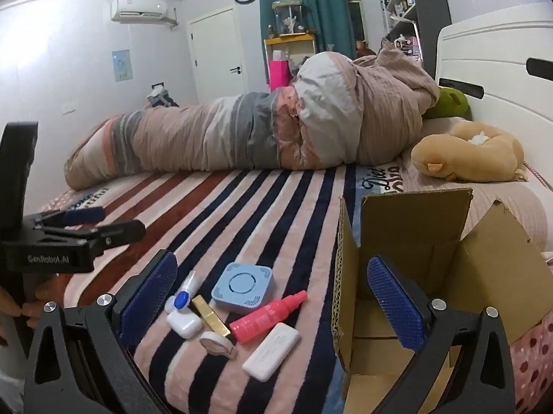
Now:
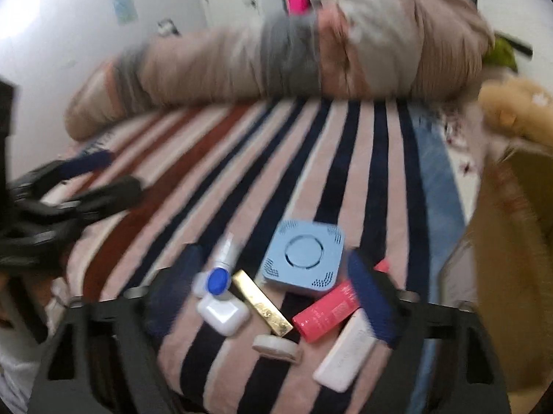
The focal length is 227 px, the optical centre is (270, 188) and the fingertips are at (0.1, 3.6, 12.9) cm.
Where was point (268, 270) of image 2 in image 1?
[216, 294]
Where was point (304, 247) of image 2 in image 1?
[242, 280]
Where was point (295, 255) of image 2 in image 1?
[235, 285]
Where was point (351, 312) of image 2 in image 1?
[273, 324]
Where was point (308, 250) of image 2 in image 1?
[245, 282]
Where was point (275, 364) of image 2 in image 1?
[217, 359]
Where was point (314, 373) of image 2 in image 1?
[243, 364]
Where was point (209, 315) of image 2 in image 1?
[174, 324]
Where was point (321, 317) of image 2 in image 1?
[247, 324]
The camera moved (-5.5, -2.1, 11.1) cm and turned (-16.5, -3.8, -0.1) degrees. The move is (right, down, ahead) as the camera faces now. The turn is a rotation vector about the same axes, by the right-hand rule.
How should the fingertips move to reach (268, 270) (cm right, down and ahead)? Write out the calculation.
Same point in image 1: (216, 294)
Lens distortion: too large to triangulate
Depth: about 21.7 cm
Right of the camera: about -0.2 cm
Down from the camera: about 8.3 cm
Offset = (right, down, depth) - fingertips = (-0.2, 8.3, 21.7) - (0.1, 3.6, 12.9) = (-0.3, 4.7, 8.8) cm
If I closed now, would that point be between the fingertips? no
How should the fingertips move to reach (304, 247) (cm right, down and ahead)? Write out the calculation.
Same point in image 1: (242, 280)
Lens distortion: too large to triangulate
Depth: about 23.0 cm
Right of the camera: about 3.6 cm
Down from the camera: about 6.1 cm
Offset = (right, down, depth) - fingertips = (3.6, 6.1, 23.0) - (0.1, 3.6, 12.9) = (3.5, 2.5, 10.1) cm
If I closed now, would that point be between the fingertips? no
